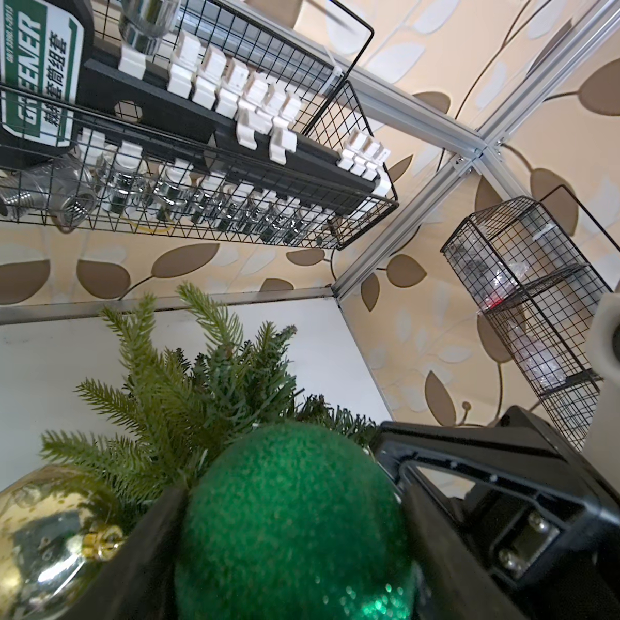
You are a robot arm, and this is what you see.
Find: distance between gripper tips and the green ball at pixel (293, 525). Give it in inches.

1.1 in

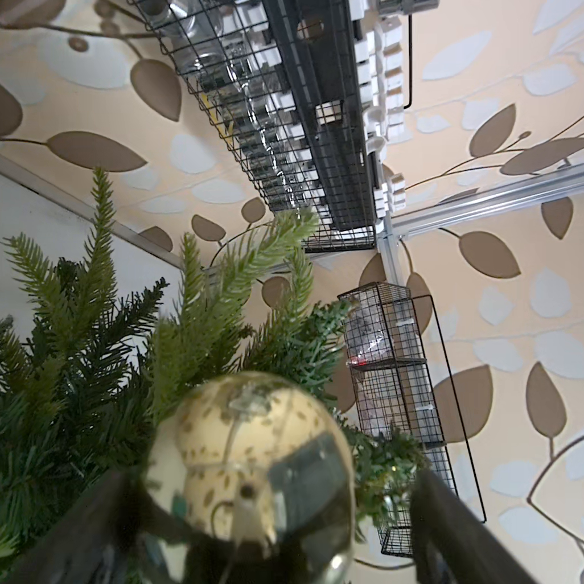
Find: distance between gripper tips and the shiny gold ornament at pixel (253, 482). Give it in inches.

1.2 in

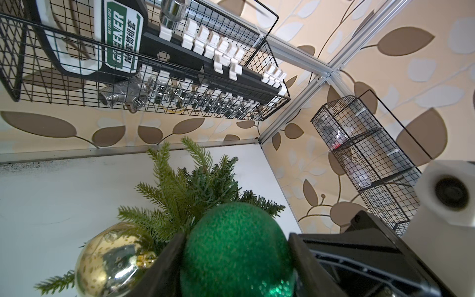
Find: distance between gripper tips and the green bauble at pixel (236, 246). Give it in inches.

1.1 in

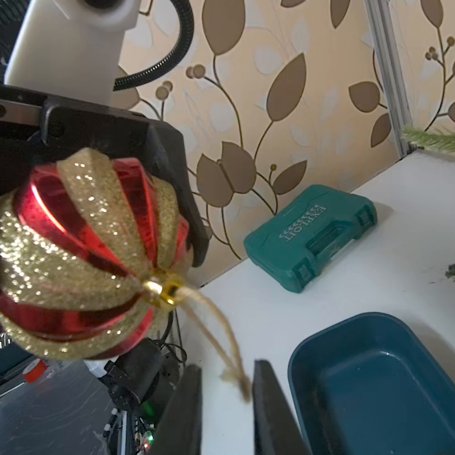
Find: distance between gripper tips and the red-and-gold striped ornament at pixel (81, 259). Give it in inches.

2.1 in

